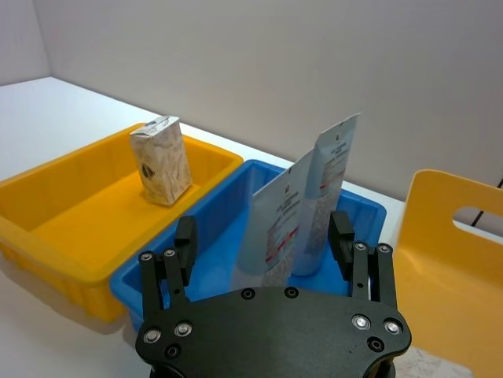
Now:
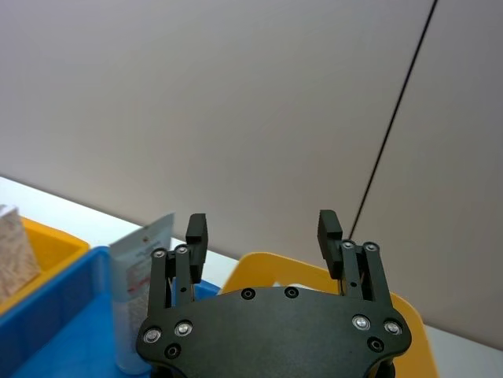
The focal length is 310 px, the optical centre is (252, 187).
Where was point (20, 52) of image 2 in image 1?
out of view
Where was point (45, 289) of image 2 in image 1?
[217, 191]
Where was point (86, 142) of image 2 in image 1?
[214, 65]
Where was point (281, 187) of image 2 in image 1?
[433, 105]
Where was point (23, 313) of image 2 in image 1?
[205, 208]
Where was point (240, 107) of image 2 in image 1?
[397, 10]
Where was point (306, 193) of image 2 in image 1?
[464, 110]
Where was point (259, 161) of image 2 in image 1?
[410, 75]
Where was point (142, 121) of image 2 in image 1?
[277, 37]
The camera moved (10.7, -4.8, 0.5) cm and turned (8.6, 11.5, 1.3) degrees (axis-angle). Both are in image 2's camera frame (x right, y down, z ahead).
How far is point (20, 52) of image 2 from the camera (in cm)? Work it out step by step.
In image 1: out of view, so can't triangulate
Depth ≈ 48.7 cm
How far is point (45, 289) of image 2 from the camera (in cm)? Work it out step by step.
In image 1: (217, 191)
Lens distortion: small
Corrected for the turn = (217, 191) rotated by (-8.6, -11.5, -1.3) degrees = (151, 241)
Parallax in x = 151 - 45 = 106 px
Pixels from centre = 151 - 252 = -101 px
Depth = (focal length × move right - pixels from centre × move ahead) / parallax = (310 × 10.7 - (-101) × 0.5) / 106 = (3317 - (-50.5)) / 106 = 3367.5 / 106 = 31.8 cm
